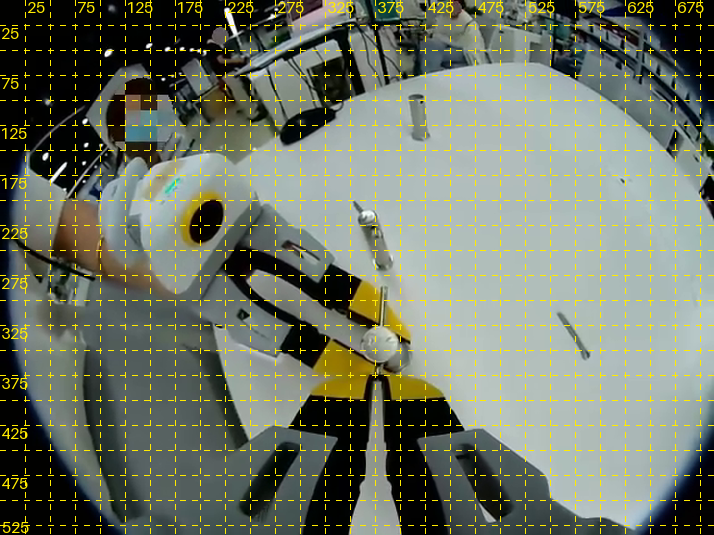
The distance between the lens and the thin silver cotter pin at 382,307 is 13.7 centimeters.
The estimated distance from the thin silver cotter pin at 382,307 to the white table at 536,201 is 20.9 centimeters.
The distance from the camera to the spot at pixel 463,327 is 16.9 centimeters.
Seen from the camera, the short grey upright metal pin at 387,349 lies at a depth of 11.3 centimeters.
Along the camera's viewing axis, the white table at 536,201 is 20.1 centimeters out.
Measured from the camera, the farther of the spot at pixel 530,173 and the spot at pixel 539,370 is the spot at pixel 530,173.
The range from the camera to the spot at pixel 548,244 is 17.8 centimeters.
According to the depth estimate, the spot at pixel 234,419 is 19.8 centimeters from the camera.
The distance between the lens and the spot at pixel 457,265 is 19.2 centimeters.
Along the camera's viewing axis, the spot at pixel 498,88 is 33.5 centimeters out.
